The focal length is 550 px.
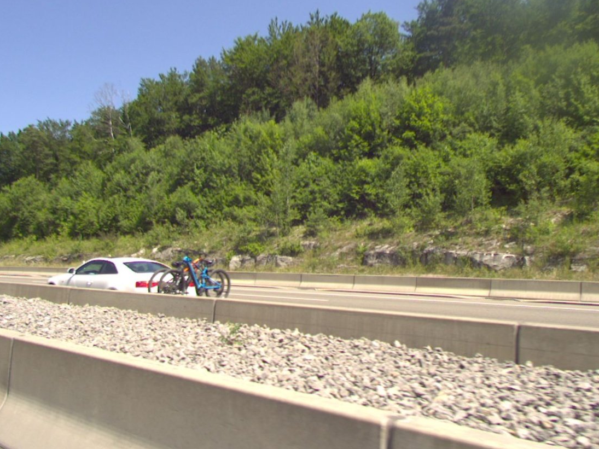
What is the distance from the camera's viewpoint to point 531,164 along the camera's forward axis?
32.7m

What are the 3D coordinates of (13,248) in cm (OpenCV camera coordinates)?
(-3769, 306, 7053)

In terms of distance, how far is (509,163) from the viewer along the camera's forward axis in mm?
33992

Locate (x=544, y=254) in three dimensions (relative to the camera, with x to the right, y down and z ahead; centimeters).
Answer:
(1235, 149, 2813)

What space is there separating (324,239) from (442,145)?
426 inches

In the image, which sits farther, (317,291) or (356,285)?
(356,285)

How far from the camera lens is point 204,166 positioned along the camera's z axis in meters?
54.0

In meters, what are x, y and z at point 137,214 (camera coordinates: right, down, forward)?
(-17.29, -1.06, 57.31)

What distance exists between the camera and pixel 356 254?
34984 mm

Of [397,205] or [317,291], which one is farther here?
[397,205]

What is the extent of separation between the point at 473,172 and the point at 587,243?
7118 mm

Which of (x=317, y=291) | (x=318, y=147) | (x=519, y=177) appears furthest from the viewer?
(x=318, y=147)

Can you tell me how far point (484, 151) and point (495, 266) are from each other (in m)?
10.8

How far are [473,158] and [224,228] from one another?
22595mm

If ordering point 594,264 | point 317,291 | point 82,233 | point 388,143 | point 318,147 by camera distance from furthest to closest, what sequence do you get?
point 82,233 → point 318,147 → point 388,143 → point 594,264 → point 317,291

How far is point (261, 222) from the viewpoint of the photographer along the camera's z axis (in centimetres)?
4124

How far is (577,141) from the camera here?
3404cm

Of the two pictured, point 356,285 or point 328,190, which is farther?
point 328,190

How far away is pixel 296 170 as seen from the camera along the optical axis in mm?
44481

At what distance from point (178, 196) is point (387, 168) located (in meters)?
22.7

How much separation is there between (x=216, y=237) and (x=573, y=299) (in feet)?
96.4

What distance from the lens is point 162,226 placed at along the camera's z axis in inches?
2123

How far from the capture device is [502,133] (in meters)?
38.3
